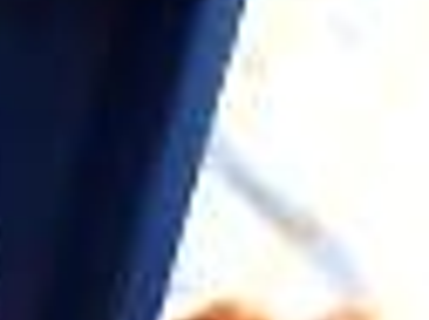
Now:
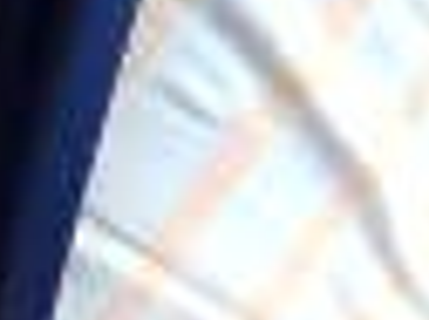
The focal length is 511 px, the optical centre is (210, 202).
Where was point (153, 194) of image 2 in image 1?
out of view
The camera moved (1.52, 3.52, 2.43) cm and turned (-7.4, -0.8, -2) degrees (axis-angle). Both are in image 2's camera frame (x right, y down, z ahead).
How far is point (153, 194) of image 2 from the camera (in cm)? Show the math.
In image 1: out of view, so can't triangulate
Estimated depth ~ 22.3 cm
